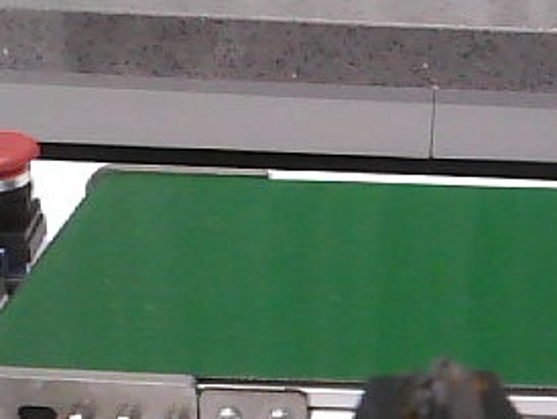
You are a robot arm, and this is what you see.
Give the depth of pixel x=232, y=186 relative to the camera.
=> 0.453m.
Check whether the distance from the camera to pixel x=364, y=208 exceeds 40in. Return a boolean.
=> False
